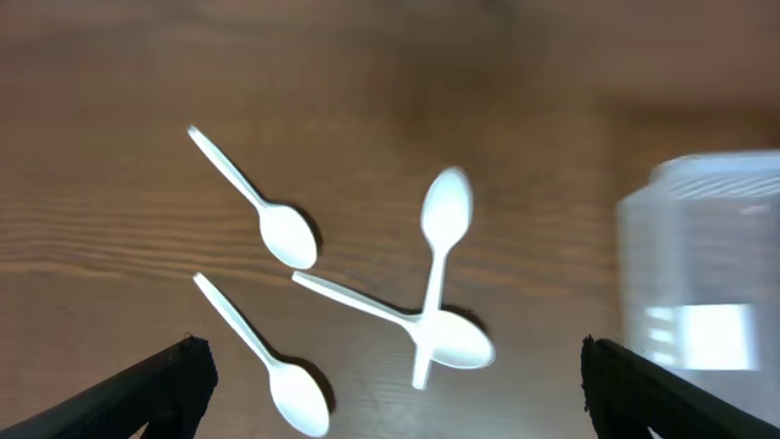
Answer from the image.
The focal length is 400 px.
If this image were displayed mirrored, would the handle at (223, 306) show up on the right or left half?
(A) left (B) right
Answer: B
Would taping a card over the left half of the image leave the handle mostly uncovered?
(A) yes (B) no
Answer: B
